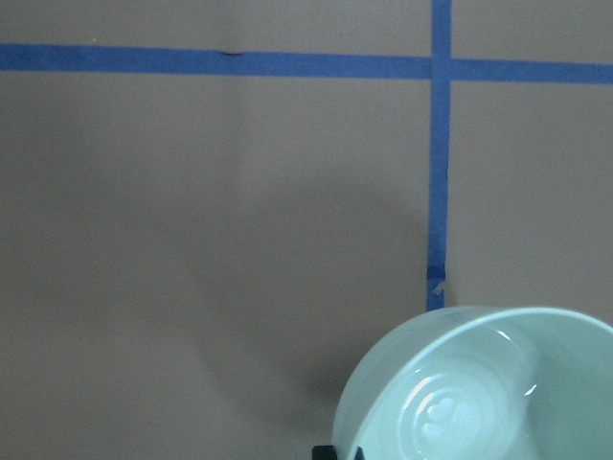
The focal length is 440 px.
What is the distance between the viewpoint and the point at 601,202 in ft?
0.758

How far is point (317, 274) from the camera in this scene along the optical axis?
206 millimetres

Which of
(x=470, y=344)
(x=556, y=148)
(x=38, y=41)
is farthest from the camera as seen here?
(x=556, y=148)

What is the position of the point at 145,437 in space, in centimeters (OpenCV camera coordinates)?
(-7.3, 9.3, 20.1)

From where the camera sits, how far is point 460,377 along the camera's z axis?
0.662 feet

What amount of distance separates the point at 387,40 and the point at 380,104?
28 millimetres

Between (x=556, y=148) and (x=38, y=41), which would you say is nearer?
(x=38, y=41)

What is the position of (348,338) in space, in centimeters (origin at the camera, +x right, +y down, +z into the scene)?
(2.0, 5.1, 21.3)

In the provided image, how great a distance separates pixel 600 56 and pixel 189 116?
201 mm

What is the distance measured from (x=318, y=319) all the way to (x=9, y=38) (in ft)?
0.561

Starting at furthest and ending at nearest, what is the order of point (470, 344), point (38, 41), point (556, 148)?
point (556, 148) > point (470, 344) > point (38, 41)

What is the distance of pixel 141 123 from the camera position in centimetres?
18.2

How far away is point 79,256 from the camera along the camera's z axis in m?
0.185

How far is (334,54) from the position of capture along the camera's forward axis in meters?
0.194

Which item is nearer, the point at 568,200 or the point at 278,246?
the point at 278,246

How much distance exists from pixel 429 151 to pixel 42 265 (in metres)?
0.176

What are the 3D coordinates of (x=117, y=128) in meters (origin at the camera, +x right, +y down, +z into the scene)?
(-0.077, -0.042, 0.181)

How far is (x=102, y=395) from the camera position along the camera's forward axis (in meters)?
0.194

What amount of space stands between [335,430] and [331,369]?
1.43 inches

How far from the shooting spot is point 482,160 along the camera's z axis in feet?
0.703

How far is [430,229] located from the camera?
0.214m

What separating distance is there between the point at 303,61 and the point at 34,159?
0.117 metres

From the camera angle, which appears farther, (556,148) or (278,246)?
(556,148)
